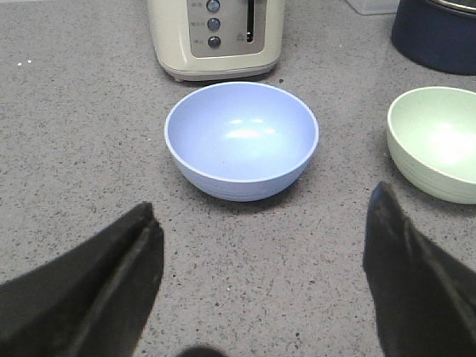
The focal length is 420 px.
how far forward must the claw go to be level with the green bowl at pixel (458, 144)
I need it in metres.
Approx. 0.304 metres.

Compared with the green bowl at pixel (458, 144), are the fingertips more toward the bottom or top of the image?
Bottom.

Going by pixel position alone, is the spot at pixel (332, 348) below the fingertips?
Yes.

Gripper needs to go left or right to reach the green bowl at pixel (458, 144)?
right

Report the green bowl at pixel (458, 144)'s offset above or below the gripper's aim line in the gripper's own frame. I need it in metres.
0.080 metres down.

